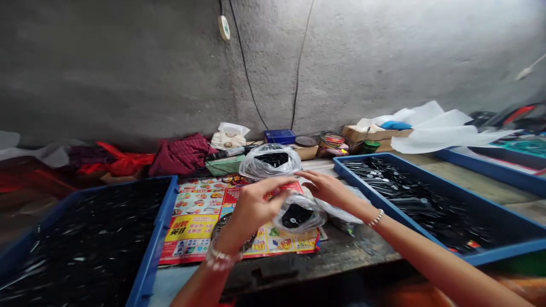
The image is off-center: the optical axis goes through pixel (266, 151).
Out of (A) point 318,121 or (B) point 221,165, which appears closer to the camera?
(B) point 221,165

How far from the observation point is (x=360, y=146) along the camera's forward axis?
2.276 feet

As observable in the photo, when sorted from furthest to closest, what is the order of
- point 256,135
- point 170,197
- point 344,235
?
point 256,135 → point 170,197 → point 344,235

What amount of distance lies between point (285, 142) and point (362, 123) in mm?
405

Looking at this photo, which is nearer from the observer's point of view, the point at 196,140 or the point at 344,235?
the point at 344,235

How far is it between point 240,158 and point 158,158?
0.960 ft

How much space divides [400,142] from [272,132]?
66.5 centimetres

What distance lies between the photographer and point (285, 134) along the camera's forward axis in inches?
24.80

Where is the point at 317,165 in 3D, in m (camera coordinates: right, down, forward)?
(0.241, 0.086, 0.633)

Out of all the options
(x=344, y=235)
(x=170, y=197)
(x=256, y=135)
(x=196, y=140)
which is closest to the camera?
(x=344, y=235)

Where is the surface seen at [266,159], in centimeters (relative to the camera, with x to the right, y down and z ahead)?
(-0.2, 3.7, 50.6)

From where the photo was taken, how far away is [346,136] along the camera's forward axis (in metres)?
0.72

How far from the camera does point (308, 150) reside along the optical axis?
0.64m

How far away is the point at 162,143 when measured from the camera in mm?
514

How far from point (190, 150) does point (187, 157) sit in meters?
0.04

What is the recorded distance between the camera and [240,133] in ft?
2.06

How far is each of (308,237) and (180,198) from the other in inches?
17.40

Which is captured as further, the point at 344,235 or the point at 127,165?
the point at 127,165

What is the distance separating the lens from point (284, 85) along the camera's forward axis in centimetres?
54.3

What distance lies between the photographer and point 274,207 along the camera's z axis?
0.19 meters

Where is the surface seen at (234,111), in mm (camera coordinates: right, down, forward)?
(-137, -233, 581)

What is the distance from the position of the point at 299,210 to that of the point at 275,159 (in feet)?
0.76

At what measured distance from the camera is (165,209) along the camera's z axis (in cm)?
37.2
